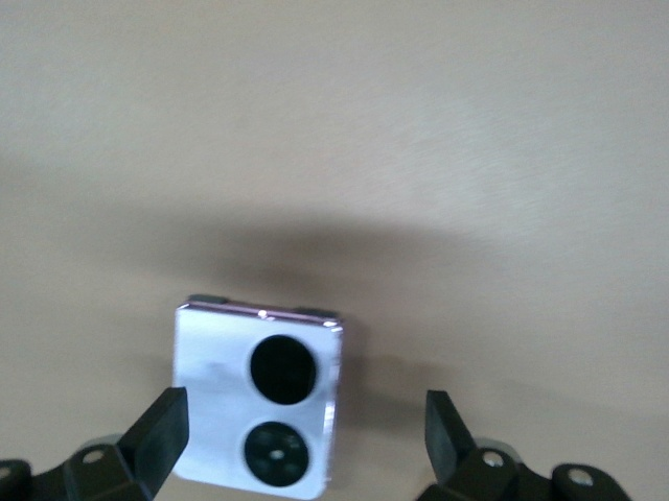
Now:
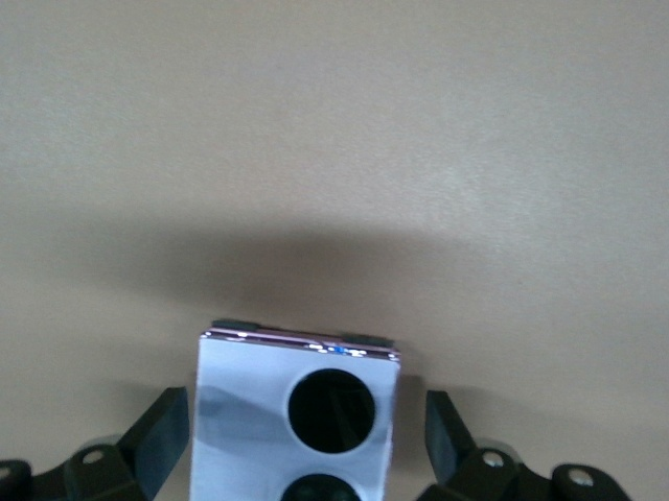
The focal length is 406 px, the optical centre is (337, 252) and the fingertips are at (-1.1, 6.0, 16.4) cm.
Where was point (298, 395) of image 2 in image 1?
[256, 357]
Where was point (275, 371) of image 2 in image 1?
[236, 337]
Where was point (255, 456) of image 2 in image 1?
[221, 408]
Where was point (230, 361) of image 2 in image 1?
[201, 329]
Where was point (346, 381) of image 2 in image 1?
[295, 346]
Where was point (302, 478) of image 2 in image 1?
[260, 425]
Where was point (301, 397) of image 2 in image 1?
[259, 359]
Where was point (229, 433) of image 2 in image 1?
[200, 389]
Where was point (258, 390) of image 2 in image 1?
[223, 353]
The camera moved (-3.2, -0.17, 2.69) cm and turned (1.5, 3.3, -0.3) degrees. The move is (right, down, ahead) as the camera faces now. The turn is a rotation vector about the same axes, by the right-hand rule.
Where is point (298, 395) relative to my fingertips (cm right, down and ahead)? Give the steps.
In image 1: (256, 357)
Lens distortion: small
Without the rotation = (256, 357) rotated by (-1.5, -3.3, 0.3) degrees = (230, 369)
Disparity in x = 230 - 298 = -68 px
Pixels from centre = 230 - 337 = -107 px
Depth = (focal length * move right - pixels from centre * move ahead) / disparity = (406 * (-3.2) - (-107) * 2.69) / (-68) = (-1299.2 - (-287.83)) / (-68) = -1011.37 / (-68) = 14.9 cm
Right of the camera = (x - centre x) * depth / focal length = (298 - 337) * 14.9 / 406 = -1.4 cm
Down from the camera = (y - centre y) * depth / focal length = (395 - 252) * 14.9 / 406 = 5.2 cm
From the fingertips = (right, down, depth) - fingertips = (-1.4, 5.2, 14.9) - (-1.1, 6.0, 16.4) = (-0.3, -0.8, -1.5) cm
Is that point where the fingertips would close? yes
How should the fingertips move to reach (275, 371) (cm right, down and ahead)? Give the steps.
In image 1: (236, 337)
Lens distortion: small
Without the rotation = (236, 337) rotated by (-1.5, -3.3, 0.3) degrees = (210, 349)
Disparity in x = 210 - 275 = -65 px
Pixels from centre = 210 - 337 = -127 px
Depth = (focal length * move right - pixels from centre * move ahead) / disparity = (406 * (-3.2) - (-127) * 2.69) / (-65) = (-1299.2 - (-341.63)) / (-65) = -957.57 / (-65) = 14.7 cm
Right of the camera = (x - centre x) * depth / focal length = (275 - 337) * 14.7 / 406 = -2.2 cm
Down from the camera = (y - centre y) * depth / focal length = (371 - 252) * 14.7 / 406 = 4.3 cm
From the fingertips = (right, down, depth) - fingertips = (-2.2, 4.3, 14.7) - (-1.1, 6.0, 16.4) = (-1.1, -1.7, -1.7) cm
Is that point where the fingertips would close? no
